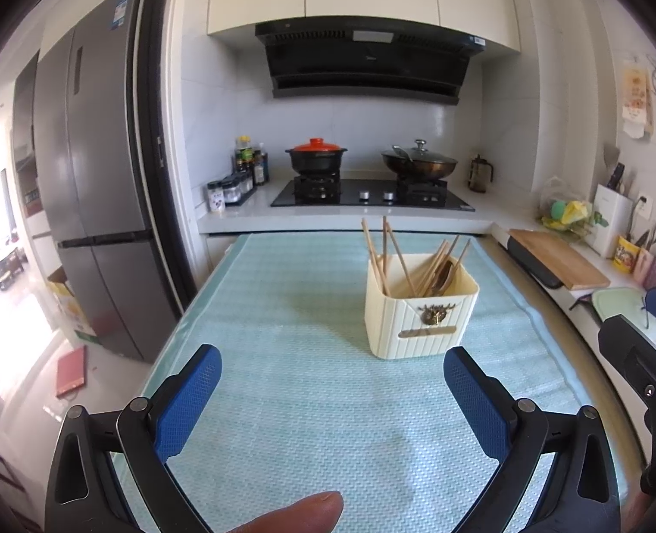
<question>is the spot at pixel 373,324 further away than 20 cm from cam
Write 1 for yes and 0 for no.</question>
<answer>1</answer>
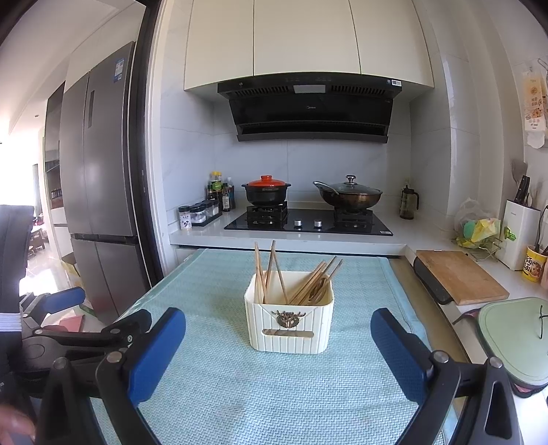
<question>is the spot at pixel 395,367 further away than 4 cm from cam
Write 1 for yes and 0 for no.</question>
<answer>1</answer>
